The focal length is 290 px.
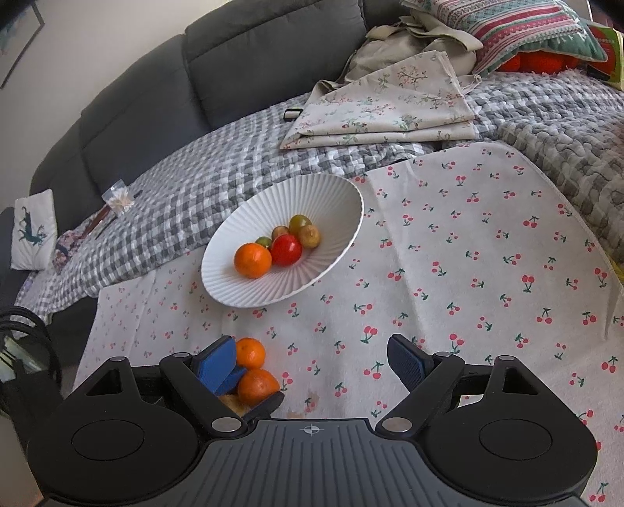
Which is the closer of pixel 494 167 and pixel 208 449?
pixel 208 449

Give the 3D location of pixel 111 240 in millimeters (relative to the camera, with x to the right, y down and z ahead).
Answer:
(-442, -65, 525)

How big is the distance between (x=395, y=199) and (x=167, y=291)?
1.221ft

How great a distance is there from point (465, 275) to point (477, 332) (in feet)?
0.194

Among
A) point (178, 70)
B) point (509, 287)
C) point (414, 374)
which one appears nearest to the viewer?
point (414, 374)

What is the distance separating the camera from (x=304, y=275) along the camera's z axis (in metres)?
0.304

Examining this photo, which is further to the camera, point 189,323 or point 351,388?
point 189,323

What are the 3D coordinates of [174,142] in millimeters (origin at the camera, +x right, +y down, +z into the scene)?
(-467, -427, 832)

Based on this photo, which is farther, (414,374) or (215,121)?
(215,121)

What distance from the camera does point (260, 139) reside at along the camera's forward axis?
54.5 centimetres

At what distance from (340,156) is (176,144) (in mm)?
707

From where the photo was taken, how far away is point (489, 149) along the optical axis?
0.306 meters

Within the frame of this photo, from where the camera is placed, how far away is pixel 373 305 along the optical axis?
27.2 centimetres

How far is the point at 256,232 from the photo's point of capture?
1.308ft

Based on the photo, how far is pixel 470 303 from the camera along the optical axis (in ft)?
0.748

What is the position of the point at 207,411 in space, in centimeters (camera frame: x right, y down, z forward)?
(-2.6, 3.4, 6.1)

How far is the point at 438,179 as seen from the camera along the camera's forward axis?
33.0cm

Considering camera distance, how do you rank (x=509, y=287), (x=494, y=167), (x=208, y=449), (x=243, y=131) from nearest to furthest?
(x=208, y=449) < (x=509, y=287) < (x=494, y=167) < (x=243, y=131)

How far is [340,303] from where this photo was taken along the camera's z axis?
0.946 feet

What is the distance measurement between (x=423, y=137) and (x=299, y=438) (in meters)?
0.412

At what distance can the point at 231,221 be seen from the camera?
1.335 feet

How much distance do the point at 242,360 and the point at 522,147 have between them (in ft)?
1.348

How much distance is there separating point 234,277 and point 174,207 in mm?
242
